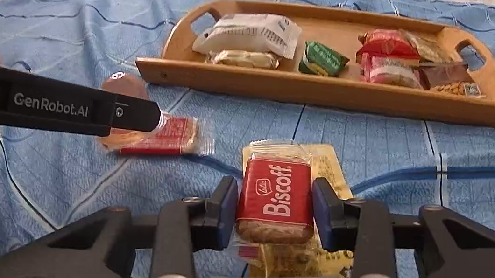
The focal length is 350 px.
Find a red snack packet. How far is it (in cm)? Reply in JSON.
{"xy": [389, 43], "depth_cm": 32.9}
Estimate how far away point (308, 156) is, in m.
0.24
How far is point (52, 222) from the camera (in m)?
0.17
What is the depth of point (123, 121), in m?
0.14
